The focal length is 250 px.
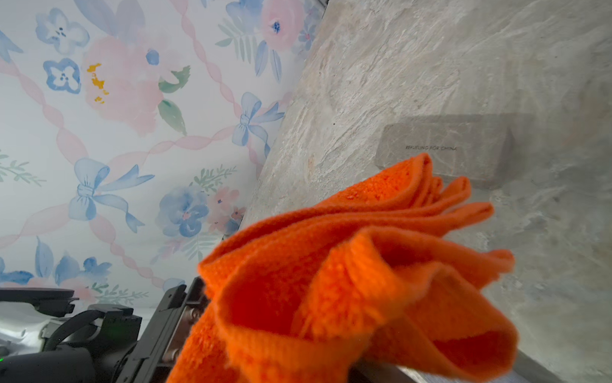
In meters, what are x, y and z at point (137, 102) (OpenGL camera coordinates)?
(-0.383, 0.188, -0.573)

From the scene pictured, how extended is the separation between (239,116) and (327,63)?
275 mm

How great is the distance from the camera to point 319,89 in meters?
0.618

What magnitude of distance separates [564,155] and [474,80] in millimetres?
142

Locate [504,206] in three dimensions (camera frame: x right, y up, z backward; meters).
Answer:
(0.227, -0.016, -0.291)

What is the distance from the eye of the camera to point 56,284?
1.951 feet

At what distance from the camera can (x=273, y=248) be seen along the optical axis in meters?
0.072

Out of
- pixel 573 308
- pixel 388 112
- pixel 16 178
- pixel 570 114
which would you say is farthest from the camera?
pixel 16 178

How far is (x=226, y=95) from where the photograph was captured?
67.9cm

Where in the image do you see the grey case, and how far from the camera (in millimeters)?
(442, 156), 323 millimeters

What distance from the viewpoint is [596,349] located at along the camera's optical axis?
0.725 feet

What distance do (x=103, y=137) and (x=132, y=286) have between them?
1.245ft

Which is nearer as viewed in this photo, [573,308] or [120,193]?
[573,308]

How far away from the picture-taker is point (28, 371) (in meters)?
0.151

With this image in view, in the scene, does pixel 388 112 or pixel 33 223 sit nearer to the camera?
pixel 388 112

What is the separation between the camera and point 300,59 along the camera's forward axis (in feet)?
2.510

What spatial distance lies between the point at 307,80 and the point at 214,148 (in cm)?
30.7

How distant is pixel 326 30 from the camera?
66.1 cm
